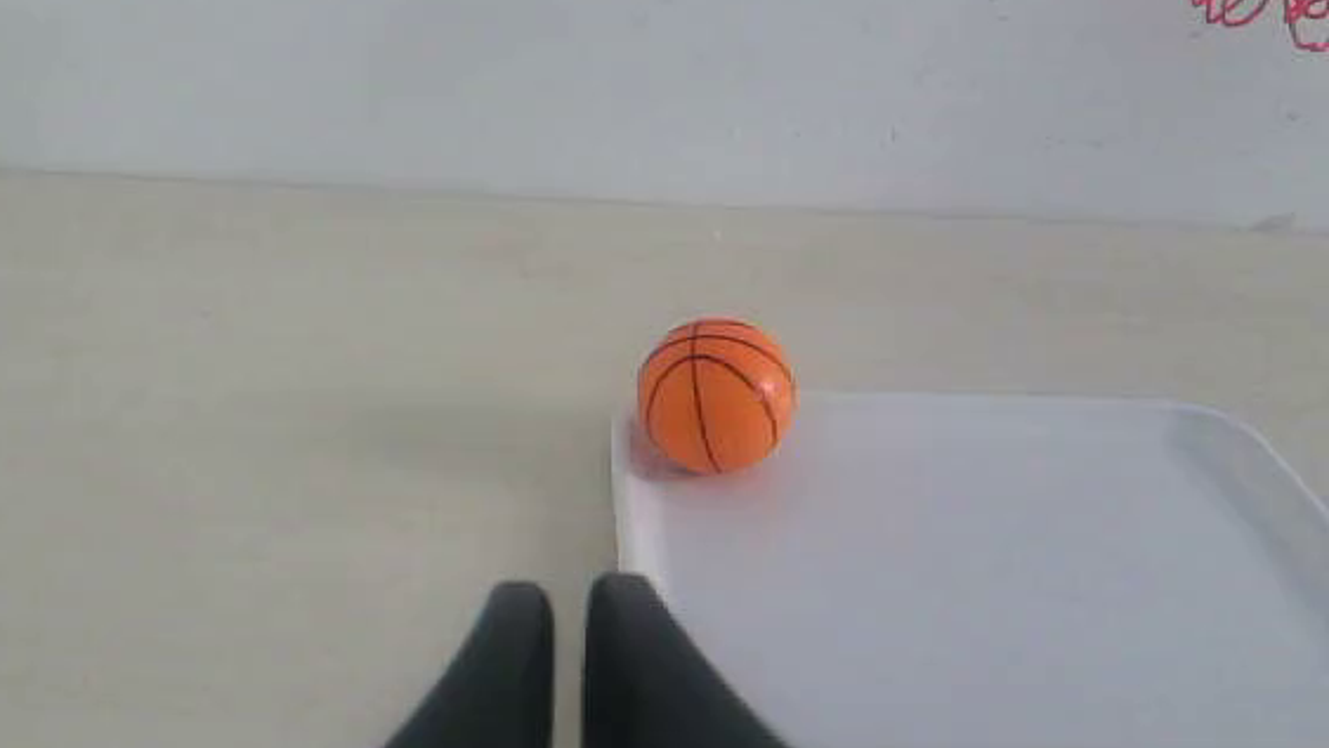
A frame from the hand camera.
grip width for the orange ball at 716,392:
6.0 centimetres
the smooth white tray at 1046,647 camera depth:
38.1 centimetres
